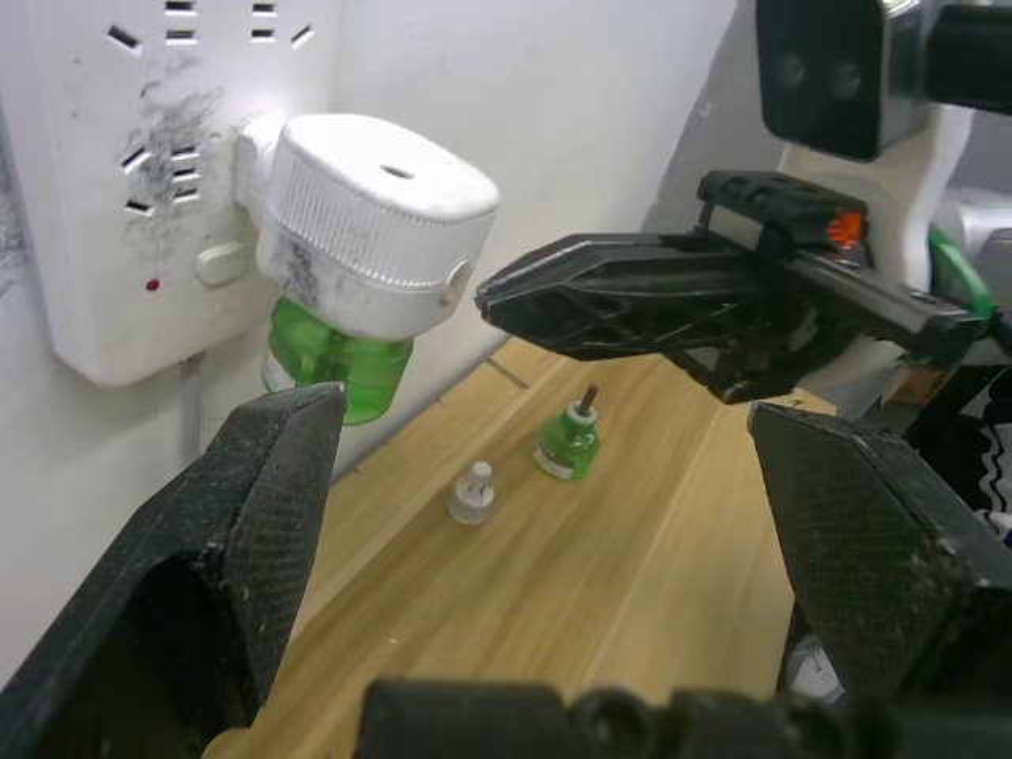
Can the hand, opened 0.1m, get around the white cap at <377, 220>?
Yes.
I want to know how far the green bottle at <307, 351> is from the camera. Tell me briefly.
Close to 0.176m.
